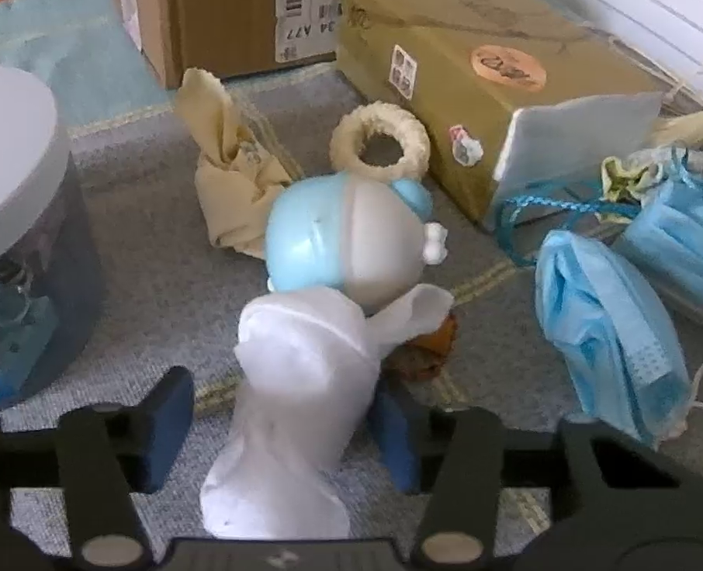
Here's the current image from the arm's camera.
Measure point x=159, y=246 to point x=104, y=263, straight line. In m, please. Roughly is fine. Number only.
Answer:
0.02
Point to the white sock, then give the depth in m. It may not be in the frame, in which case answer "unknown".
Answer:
x=299, y=405, 0.13 m
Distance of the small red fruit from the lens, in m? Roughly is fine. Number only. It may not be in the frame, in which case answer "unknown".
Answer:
unknown
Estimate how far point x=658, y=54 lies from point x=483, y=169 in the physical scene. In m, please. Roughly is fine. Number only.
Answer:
0.29
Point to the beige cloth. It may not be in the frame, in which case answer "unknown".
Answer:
x=230, y=179
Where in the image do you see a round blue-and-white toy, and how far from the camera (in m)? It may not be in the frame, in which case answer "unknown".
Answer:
x=343, y=245, 0.16 m
